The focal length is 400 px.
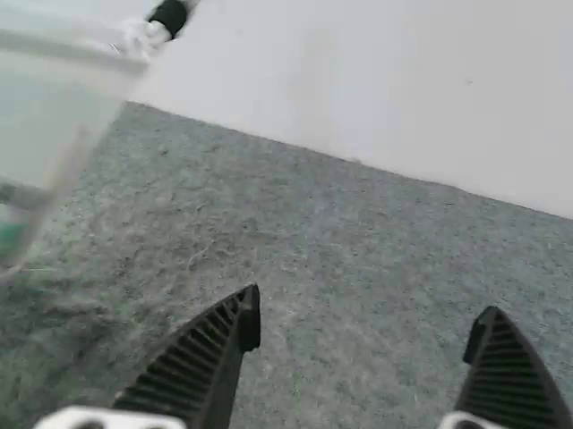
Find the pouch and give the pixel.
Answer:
(54, 98)

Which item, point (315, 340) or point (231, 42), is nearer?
point (315, 340)

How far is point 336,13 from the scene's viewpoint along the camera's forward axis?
473 mm

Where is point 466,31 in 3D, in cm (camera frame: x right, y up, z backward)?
(19.3, 20.7, -45.7)

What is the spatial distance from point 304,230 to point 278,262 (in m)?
0.063

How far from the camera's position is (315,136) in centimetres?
58.0

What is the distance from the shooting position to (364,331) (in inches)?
14.13

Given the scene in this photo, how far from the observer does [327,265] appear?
1.355 ft

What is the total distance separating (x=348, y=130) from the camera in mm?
563

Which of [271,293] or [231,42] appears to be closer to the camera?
[271,293]

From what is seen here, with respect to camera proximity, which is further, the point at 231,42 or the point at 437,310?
the point at 231,42

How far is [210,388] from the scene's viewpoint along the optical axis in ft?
0.285

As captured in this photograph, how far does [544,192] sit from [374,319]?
0.352 metres

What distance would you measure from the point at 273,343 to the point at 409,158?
0.354 m

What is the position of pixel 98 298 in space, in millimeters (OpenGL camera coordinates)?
(-160, -68, -328)

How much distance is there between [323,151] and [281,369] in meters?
0.356

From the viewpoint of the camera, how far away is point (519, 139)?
1.712ft

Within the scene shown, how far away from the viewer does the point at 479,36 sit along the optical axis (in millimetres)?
458
